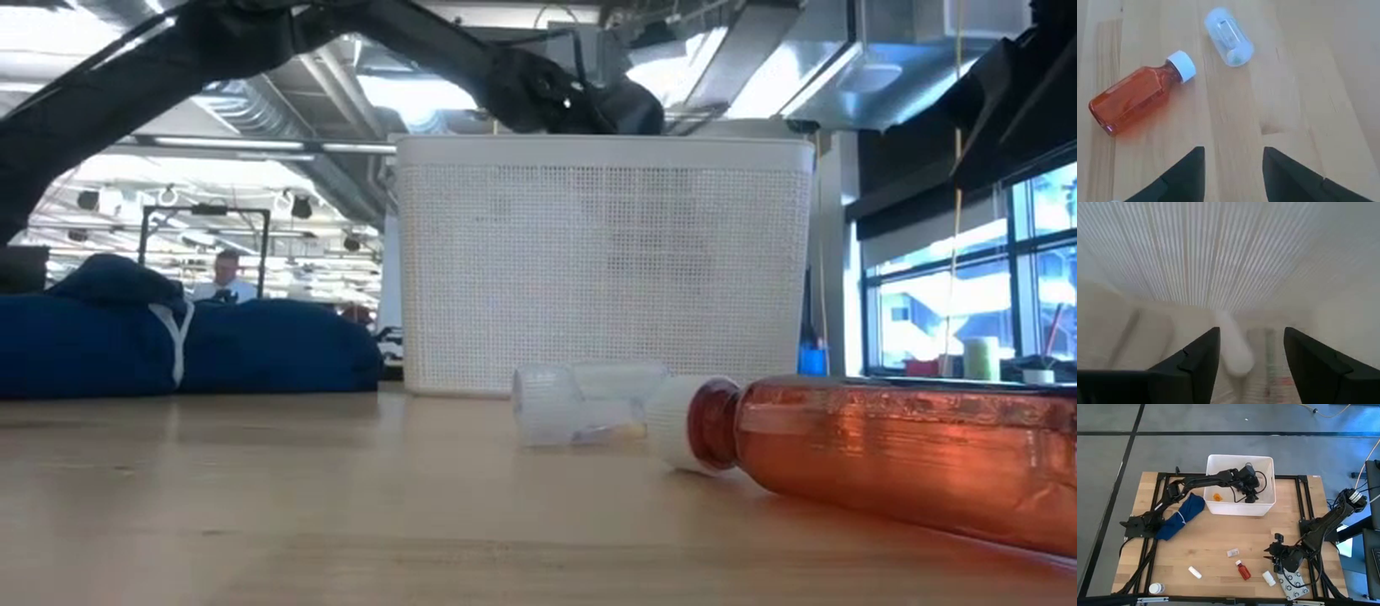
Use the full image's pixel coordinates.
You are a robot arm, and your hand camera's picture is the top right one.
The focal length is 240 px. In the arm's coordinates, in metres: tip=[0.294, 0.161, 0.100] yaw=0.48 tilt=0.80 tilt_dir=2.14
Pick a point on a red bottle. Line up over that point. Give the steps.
Red bottle: pixel (1138, 97)
Going straight down, the gripper lands at: (1239, 190)
Error right in the image: about -0.087 m
Error up in the image: about 0.078 m
Image right, in the arm's axes = (cos(yaw), sin(yaw)) = (cos(0.48), sin(0.48)) = (0.887, 0.462)
Image up, in the arm's axes = (-sin(yaw), cos(yaw)) = (-0.462, 0.887)
Move = error right * image right + error up * image up = -0.087 * (0.887, 0.462) + 0.078 * (-0.462, 0.887) = (-0.113, 0.029) m
Goal = tip + move = (0.294, 0.161) + (-0.113, 0.029) = (0.181, 0.190) m
Length of the move = sqrt((-0.113)^2 + 0.029^2) = 0.117 m
Lined up before moving (within 0.02 m)? 0.117 >= 0.02, so no
